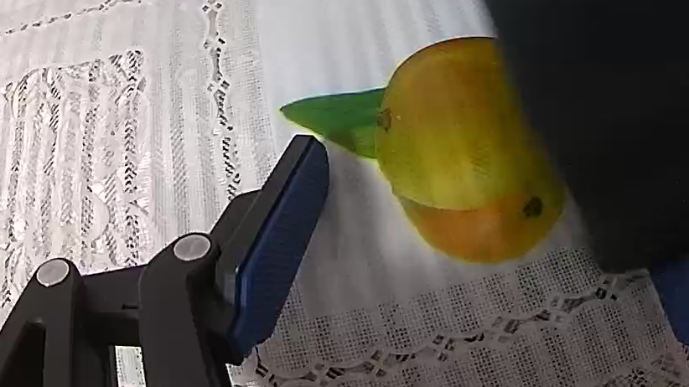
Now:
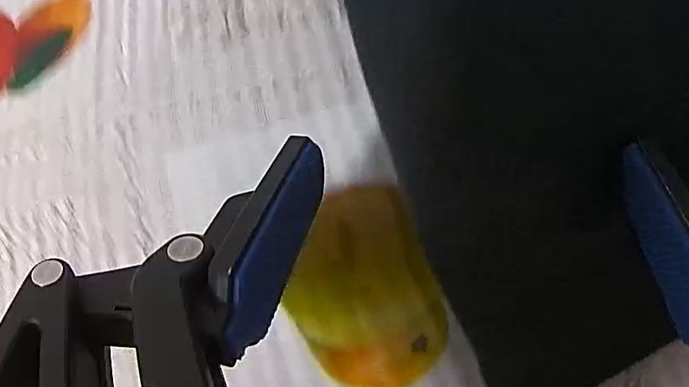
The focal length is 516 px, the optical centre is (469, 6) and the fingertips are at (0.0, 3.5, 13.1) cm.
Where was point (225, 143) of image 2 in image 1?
out of view
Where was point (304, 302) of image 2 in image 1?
[400, 156]
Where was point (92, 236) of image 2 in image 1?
[157, 85]
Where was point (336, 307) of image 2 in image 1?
[439, 162]
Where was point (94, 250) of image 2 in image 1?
[156, 101]
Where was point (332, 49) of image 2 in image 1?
out of view
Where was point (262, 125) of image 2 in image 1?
out of view
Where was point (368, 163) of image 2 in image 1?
[479, 20]
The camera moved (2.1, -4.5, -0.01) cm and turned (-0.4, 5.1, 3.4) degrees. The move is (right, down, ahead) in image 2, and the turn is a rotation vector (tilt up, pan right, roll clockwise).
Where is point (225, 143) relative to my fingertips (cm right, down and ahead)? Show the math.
Same point in image 1: out of view, so can't triangulate
Depth by eye ~ 14.9 cm
Right of the camera ~ -7.9 cm
Down from the camera ~ 4.4 cm
From the fingertips = (right, down, depth) - fingertips = (-7.9, 4.4, 14.9) - (0.0, 3.5, 13.1) = (-7.9, 0.9, 1.8) cm
If I closed now, would that point be between the fingertips? no
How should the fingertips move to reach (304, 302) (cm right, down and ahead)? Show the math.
Same point in image 1: (400, 156)
Lens distortion: too large to triangulate
Depth by eye ~ 12.2 cm
Right of the camera ~ -4.6 cm
Down from the camera ~ 8.3 cm
From the fingertips = (right, down, depth) - fingertips = (-4.6, 8.3, 12.2) - (0.0, 3.5, 13.1) = (-4.6, 4.8, -0.9) cm
If I closed now, would that point be between the fingertips? no
